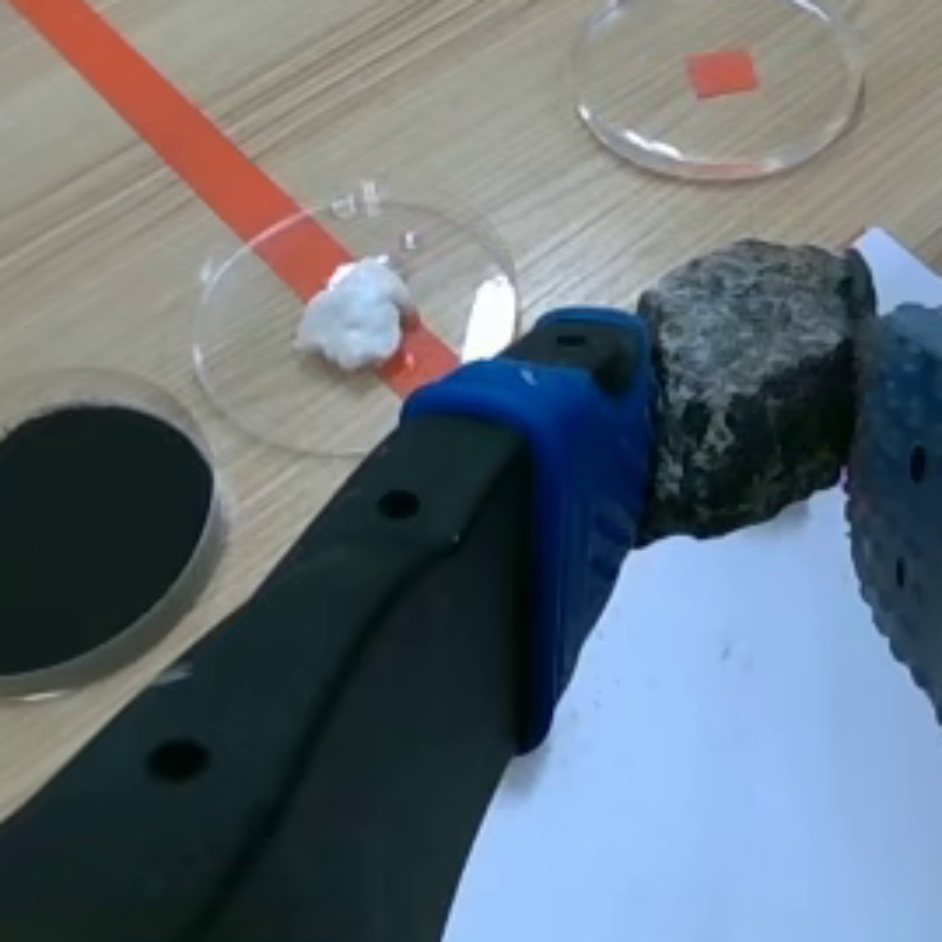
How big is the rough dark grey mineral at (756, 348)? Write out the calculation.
Real span: about 3.0 cm
Edges: (755, 243), (759, 519)
Span in the image = sqrt((759 - 755)^2 + (519 - 243)^2) = 276 px
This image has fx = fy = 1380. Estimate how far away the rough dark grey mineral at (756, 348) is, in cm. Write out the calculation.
Distance from the camera = focal length * real span / span in the image = 1380 * 3.0 / 276 = 15.0 cm
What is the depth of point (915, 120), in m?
0.428
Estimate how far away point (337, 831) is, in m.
0.082
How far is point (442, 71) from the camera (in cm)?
45.0
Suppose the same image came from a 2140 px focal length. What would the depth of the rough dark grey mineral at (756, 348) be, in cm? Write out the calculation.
Distance from the camera = focal length * real span / span in the image = 2140 * 3.0 / 276 = 23.3 cm
